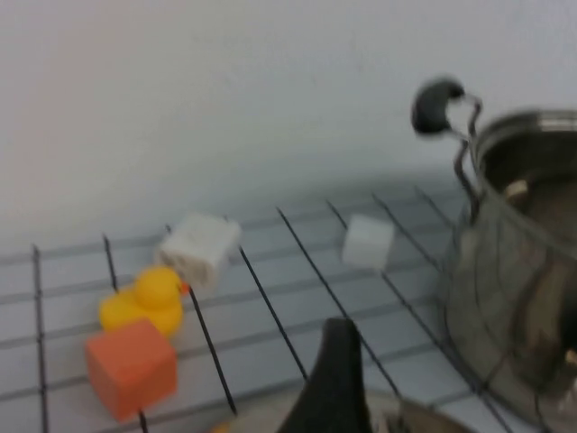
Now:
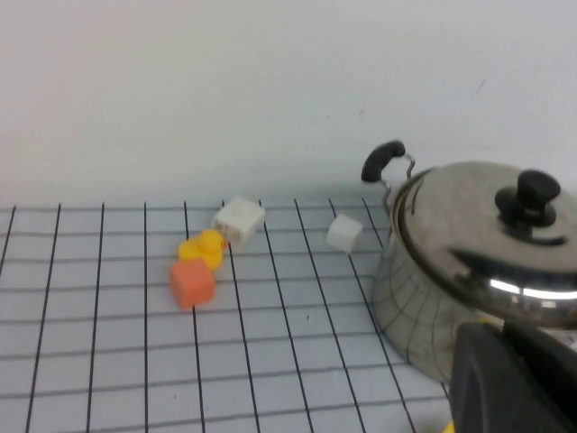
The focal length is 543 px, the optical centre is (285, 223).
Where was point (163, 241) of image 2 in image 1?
[72, 302]
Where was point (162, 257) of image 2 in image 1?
[73, 330]
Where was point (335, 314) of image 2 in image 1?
[397, 373]
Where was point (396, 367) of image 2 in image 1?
out of view
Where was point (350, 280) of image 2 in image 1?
[398, 311]
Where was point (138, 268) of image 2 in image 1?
[26, 359]
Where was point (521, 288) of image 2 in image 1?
out of view
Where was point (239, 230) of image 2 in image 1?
[203, 261]
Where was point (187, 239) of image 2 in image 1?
[114, 291]
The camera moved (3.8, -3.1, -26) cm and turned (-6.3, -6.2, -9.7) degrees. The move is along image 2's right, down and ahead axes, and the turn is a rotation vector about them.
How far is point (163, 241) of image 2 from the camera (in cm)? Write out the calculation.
In image 1: (72, 302)
Lens distortion: small
Corrected for the turn = (72, 302) rotated by (6.3, 6.2, 9.7) degrees = (133, 210)
Disparity in y = 210 − 241 = -31 px
Pixels from centre = 210 − 223 = -13 px
Depth = (focal length × move down − pixels from centre × move ahead) ÷ disparity = (543 × (-3.1) − (-13) × (-26)) ÷ (-31) = (-1683.3 − 338) ÷ (-31) = -2021.3 ÷ (-31) = 65.2 cm
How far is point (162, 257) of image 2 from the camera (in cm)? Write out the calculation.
In image 1: (73, 330)
Lens distortion: small
Corrected for the turn = (73, 330) rotated by (6.3, 6.2, 9.7) degrees = (131, 236)
Disparity in x = 131 − 162 = -31 px
Pixels from centre = 131 − 285 = -154 px
Depth = (focal length × move right − pixels from centre × move ahead) ÷ disparity = (543 × 3.8 − (-154) × (-26)) ÷ (-31) = (2063.4 − 4004) ÷ (-31) = -1940.6 ÷ (-31) = 62.6 cm
